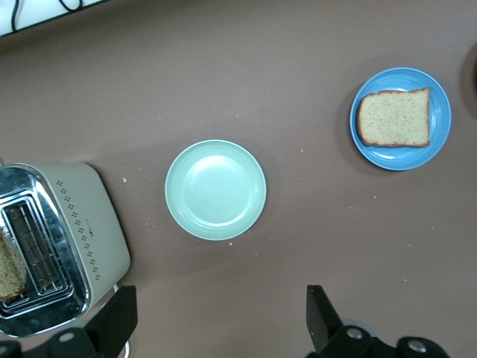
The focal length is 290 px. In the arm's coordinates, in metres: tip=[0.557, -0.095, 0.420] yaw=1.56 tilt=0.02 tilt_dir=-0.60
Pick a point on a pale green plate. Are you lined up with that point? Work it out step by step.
Pale green plate: at (216, 186)
Going straight down, the gripper lands at: (238, 191)
Gap right in the image ≈ -0.045 m
Gap up in the image ≈ 0.012 m
Image right, in the arm's axes = (cos(yaw), sin(yaw)) = (cos(1.56), sin(1.56)) = (0.011, 1.000)
Image up, in the arm's axes = (-sin(yaw), cos(yaw)) = (-1.000, 0.011)
Move = gap right × image right + gap up × image up = -0.045 × (0.011, 1.000) + 0.012 × (-1.000, 0.011) = (-0.012, -0.045) m
Goal = tip + move = (0.557, -0.095) + (-0.012, -0.045) = (0.545, -0.140) m
Distance to move = √((-0.012)² + (-0.045)²) = 0.047 m
Lined up (within 0.02 m)? 0.047 ≥ 0.02, so no
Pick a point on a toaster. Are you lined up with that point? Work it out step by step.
Toaster: at (58, 219)
Going straight down, the gripper lands at: (238, 191)
Gap right in the image ≈ -0.257 m
Gap up in the image ≈ -0.013 m
Image right, in the arm's axes = (cos(yaw), sin(yaw)) = (cos(1.56), sin(1.56)) = (0.011, 1.000)
Image up, in the arm's axes = (-sin(yaw), cos(yaw)) = (-1.000, 0.011)
Move = gap right × image right + gap up × image up = -0.257 × (0.011, 1.000) + (-0.013) × (-1.000, 0.011) = (0.010, -0.257) m
Goal = tip + move = (0.557, -0.095) + (0.010, -0.257) = (0.567, -0.352) m
Distance to move = √(0.010² + (-0.257)²) = 0.257 m
Lined up (within 0.02 m)? 0.257 ≥ 0.02, so no
